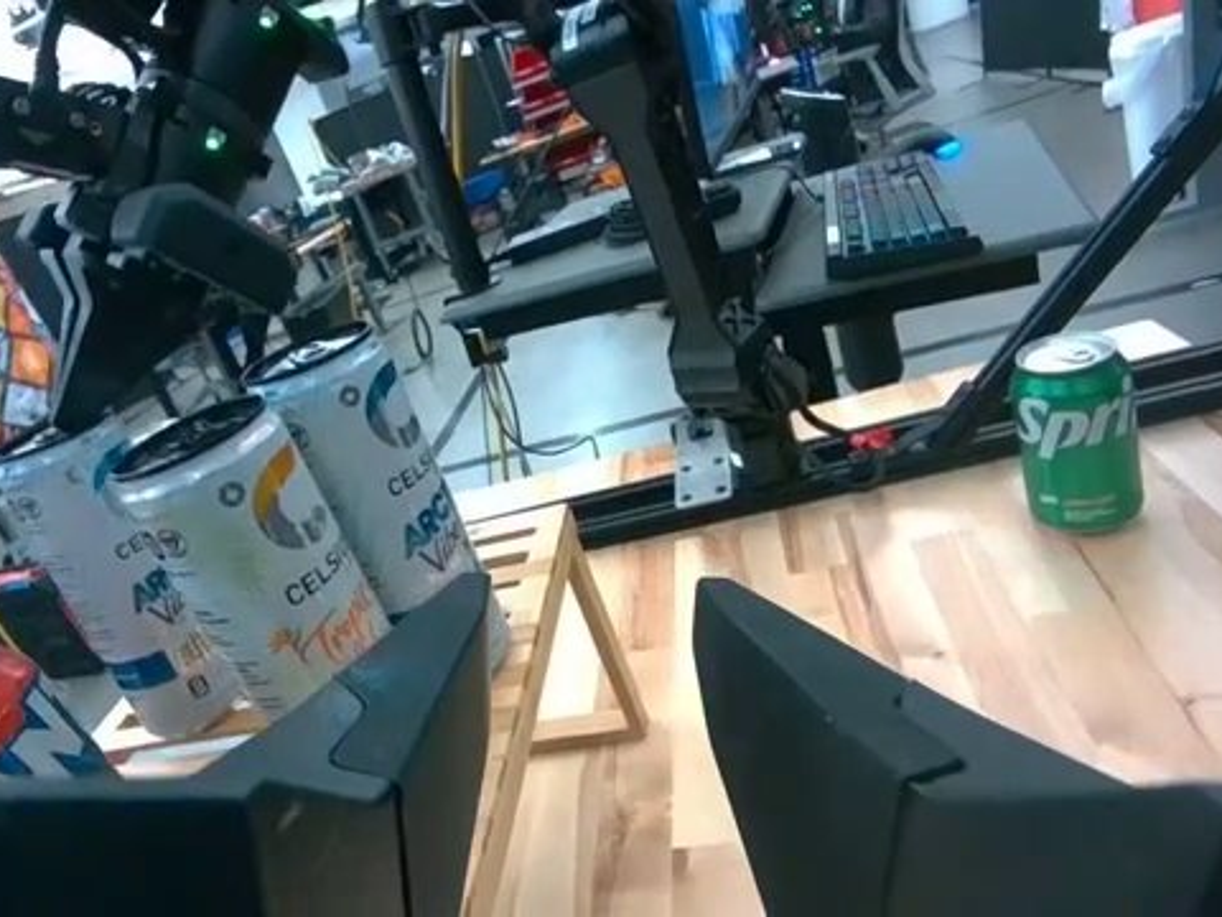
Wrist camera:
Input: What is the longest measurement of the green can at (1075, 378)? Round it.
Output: About 0.13 m
